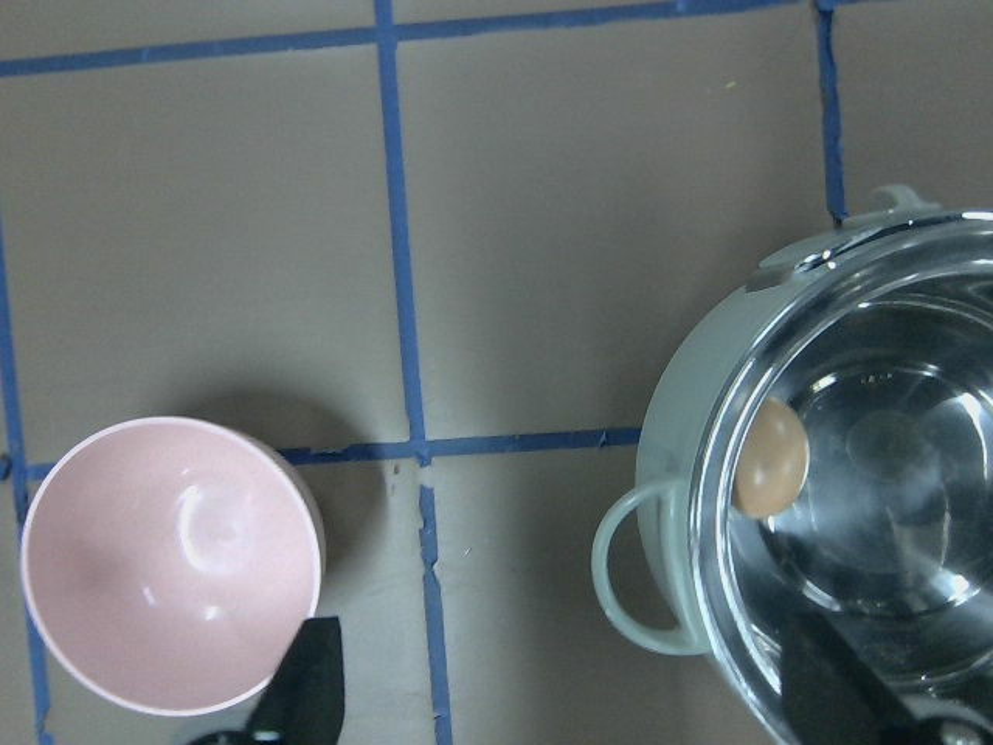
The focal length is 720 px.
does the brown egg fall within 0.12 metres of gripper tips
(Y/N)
N
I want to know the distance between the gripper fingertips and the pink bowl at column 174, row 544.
0.322 metres
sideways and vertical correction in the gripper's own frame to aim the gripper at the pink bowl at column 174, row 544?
left 0.201 metres / down 0.067 metres
